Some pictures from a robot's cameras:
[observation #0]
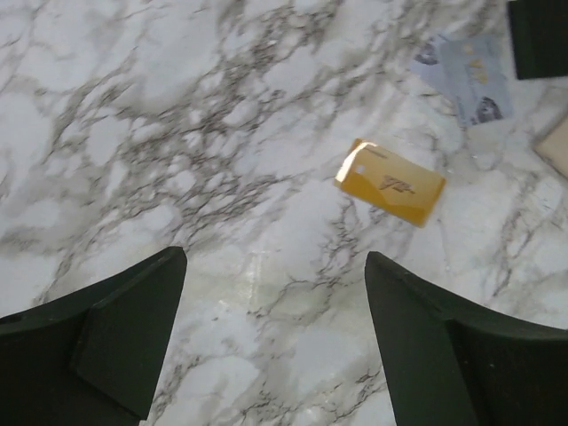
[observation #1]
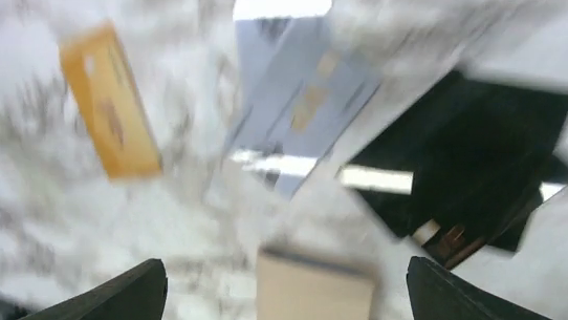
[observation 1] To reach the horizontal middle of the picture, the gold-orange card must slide right.
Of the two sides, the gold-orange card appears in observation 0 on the right.
